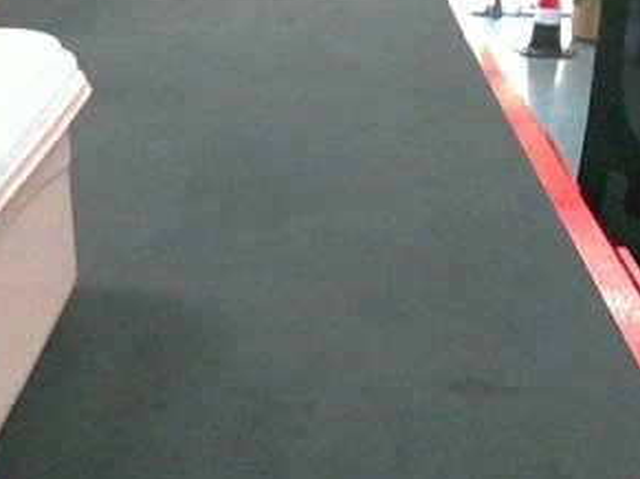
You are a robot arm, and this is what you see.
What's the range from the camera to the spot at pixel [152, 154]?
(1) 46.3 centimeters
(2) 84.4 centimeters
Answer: (2)
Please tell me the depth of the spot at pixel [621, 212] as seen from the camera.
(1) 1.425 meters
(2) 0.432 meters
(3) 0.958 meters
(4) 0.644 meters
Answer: (1)
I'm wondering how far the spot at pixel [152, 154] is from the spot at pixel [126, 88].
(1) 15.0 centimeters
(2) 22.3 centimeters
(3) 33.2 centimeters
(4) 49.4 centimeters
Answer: (2)
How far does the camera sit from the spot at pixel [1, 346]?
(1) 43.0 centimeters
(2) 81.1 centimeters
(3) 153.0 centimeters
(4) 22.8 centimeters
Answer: (1)
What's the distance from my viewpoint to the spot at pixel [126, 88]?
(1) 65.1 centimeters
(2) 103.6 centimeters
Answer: (2)
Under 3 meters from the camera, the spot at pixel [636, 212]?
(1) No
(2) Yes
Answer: (2)
